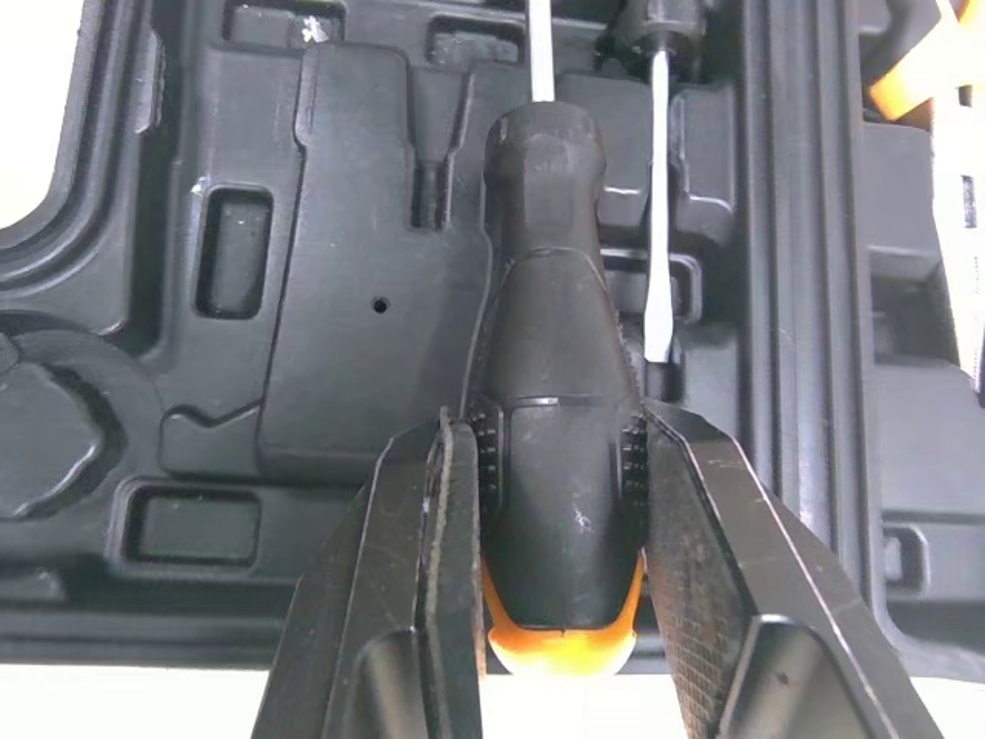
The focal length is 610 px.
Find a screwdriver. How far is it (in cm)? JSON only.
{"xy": [556, 422], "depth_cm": 8.4}
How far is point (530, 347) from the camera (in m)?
0.088
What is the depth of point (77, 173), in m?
0.114
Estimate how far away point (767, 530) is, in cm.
6.3
